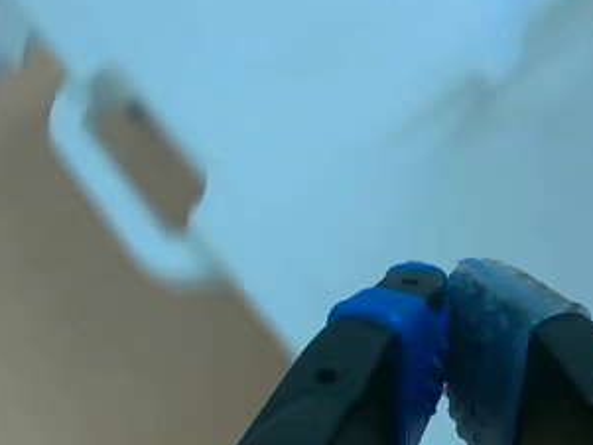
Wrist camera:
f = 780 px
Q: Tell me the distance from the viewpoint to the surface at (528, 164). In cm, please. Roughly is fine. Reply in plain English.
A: Along the camera's viewing axis, the surface at (528, 164) is 30 cm out.
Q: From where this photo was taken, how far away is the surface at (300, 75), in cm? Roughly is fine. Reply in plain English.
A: The surface at (300, 75) appears at a camera distance of 35 cm.
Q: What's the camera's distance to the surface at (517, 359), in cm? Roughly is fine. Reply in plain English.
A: In this image, the depth of the surface at (517, 359) is roughly 10 cm.
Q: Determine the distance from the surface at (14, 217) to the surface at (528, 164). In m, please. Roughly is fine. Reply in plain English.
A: Straight-line distance, the surface at (14, 217) to the surface at (528, 164): 0.48 m.
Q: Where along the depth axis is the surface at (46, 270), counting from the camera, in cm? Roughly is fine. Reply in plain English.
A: The distance between the lens and the surface at (46, 270) is 62 cm.
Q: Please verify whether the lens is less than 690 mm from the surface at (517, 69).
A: Yes.
